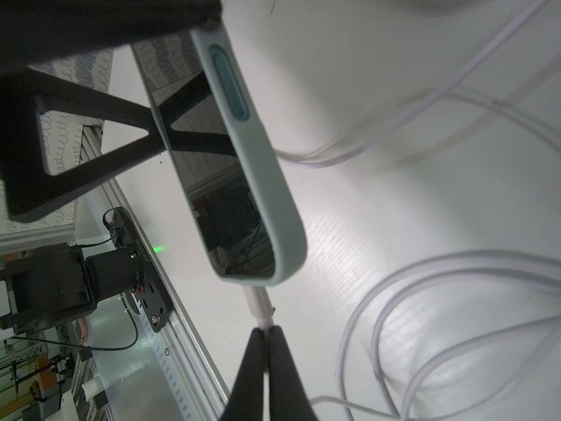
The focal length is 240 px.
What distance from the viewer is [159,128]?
0.126 meters

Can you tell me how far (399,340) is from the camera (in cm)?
16.0

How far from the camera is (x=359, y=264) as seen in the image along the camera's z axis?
0.554ft

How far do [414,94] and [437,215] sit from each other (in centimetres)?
6.6

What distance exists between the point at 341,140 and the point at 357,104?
23 millimetres

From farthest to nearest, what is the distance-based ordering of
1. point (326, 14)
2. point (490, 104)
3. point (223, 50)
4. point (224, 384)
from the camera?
1. point (224, 384)
2. point (326, 14)
3. point (490, 104)
4. point (223, 50)

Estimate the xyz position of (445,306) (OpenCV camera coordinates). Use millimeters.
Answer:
(95, 51, 144)

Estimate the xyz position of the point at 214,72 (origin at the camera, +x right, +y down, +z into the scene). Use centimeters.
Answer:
(-1.8, -3.5, 6.2)

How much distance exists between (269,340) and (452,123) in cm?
13.7

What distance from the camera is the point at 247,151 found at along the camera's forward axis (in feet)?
0.204

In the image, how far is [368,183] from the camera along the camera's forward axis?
0.159 meters

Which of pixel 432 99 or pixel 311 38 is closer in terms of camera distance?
pixel 432 99

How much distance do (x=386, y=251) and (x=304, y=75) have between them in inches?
5.04

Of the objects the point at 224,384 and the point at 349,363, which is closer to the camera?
the point at 349,363

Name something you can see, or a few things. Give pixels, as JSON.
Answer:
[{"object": "cable", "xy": [439, 280]}]

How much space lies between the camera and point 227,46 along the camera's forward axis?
2.56 inches

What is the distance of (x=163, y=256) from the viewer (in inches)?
12.88

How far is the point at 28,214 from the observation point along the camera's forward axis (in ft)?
0.309
